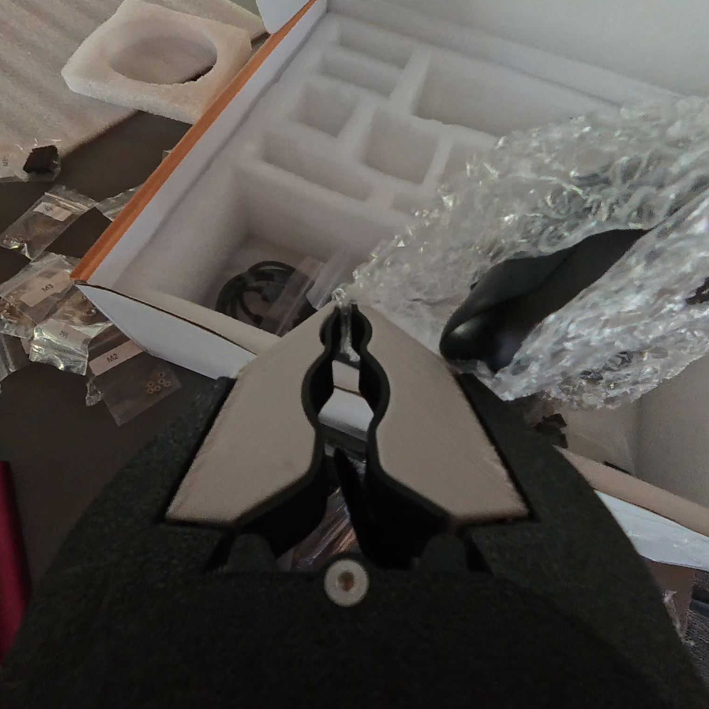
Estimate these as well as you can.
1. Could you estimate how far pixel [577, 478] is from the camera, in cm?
about 7.1 cm
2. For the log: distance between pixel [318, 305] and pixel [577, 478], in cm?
about 17.0 cm
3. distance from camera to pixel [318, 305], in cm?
about 22.0 cm
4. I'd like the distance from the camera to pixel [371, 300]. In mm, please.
about 137 mm
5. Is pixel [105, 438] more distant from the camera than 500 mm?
no
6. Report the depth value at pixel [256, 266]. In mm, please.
about 247 mm
